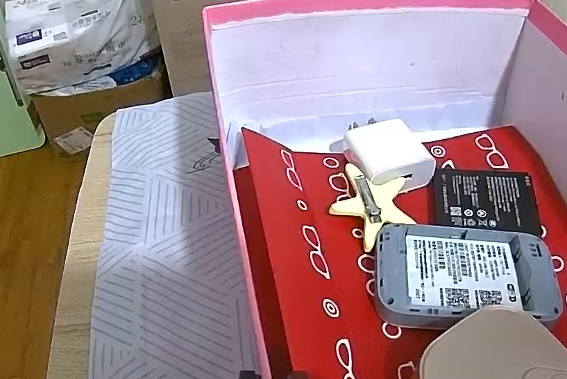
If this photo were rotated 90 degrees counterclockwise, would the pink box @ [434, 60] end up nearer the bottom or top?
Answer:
Top
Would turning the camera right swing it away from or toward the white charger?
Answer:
Toward
